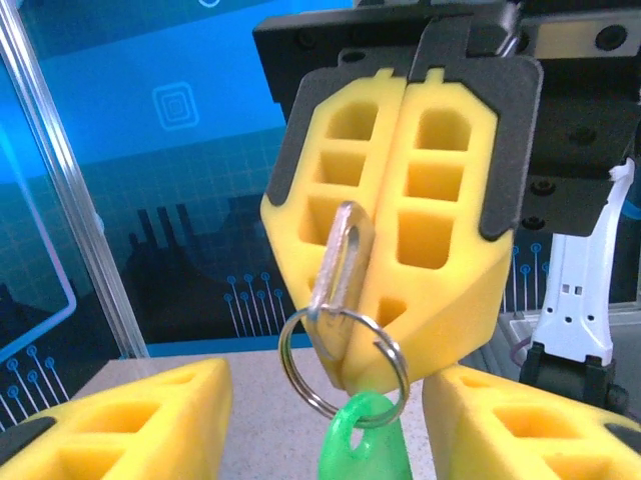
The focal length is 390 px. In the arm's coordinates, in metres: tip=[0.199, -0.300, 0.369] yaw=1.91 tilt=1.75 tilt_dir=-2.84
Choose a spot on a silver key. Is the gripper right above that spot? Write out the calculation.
Silver key: pixel (341, 262)
Where the gripper would land: (325, 382)
Offset right in the picture ~ 0.010 m
Offset up in the picture ~ -0.020 m, after correcting for the viewing angle (in raw pixels, the point is above the landing spot)
Picture right, in the arm's axes = (cos(yaw), sin(yaw)) = (cos(1.91), sin(1.91)) = (-0.333, 0.943)
Picture up, in the arm's axes = (-sin(yaw), cos(yaw)) = (-0.943, -0.333)
Move = offset right * picture right + offset up * picture up = 0.010 * (-0.333, 0.943) + (-0.020) * (-0.943, -0.333) = (0.016, 0.016) m
New position = tip + move = (0.199, -0.300) + (0.016, 0.016) = (0.215, -0.284) m
Distance to move = sqrt(0.016**2 + 0.016**2) = 0.023 m
Lined up (within 0.02 m)? 0.023 >= 0.02, so no
